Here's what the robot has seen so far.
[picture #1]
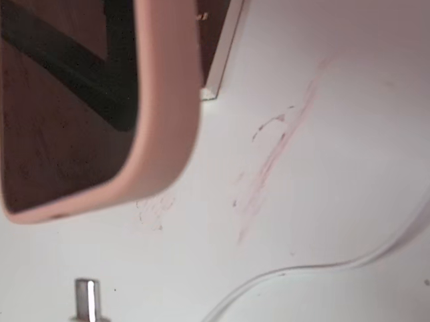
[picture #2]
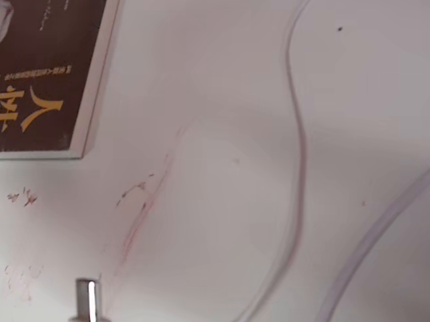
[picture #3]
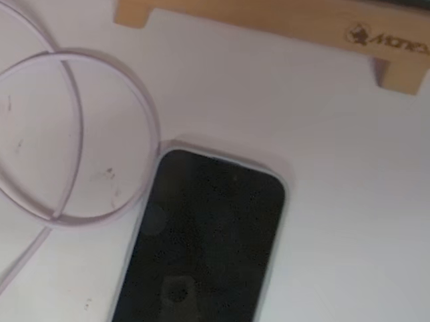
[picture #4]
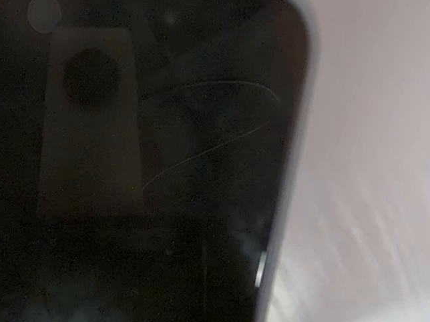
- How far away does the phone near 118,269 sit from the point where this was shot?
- 95 mm
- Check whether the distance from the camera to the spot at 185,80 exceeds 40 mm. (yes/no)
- yes
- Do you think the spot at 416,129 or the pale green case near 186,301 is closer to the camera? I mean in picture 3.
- the pale green case near 186,301
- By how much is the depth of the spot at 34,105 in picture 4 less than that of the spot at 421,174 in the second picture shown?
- 135 mm
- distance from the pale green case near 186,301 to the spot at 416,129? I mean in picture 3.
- 153 mm
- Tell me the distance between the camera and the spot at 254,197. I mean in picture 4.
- 101 mm
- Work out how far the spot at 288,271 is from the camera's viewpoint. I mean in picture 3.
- 259 mm
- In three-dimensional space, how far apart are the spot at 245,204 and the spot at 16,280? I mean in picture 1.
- 189 mm
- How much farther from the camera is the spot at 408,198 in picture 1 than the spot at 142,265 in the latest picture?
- 135 mm
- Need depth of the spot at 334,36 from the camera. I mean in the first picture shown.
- 291 mm
